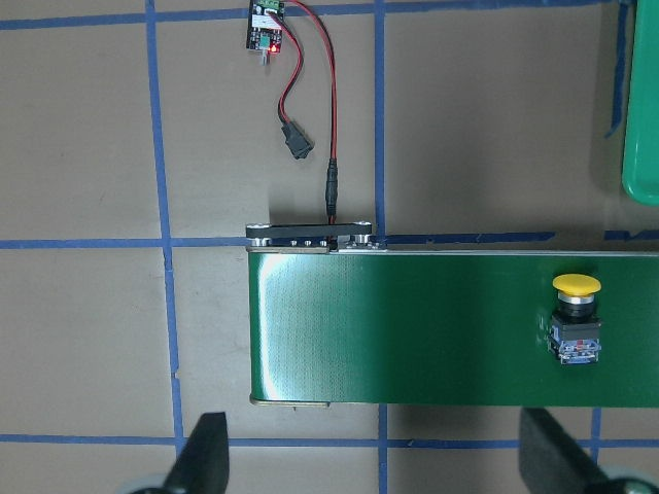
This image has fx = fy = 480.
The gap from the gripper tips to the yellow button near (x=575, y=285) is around 0.343 m.
